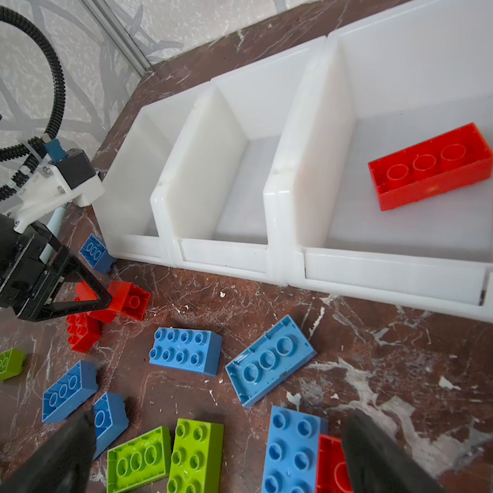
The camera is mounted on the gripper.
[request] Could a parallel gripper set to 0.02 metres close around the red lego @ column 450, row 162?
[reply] no
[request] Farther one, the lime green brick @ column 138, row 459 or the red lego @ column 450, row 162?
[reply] lime green brick
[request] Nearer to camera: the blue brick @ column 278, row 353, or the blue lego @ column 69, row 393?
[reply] blue brick
